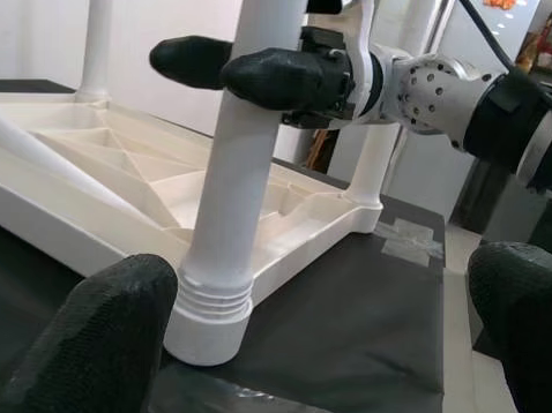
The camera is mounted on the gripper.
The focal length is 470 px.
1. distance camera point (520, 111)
28.5 centimeters
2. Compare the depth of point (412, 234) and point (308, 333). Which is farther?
point (412, 234)
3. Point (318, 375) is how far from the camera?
31.8 centimeters
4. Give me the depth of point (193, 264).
29.0 centimeters
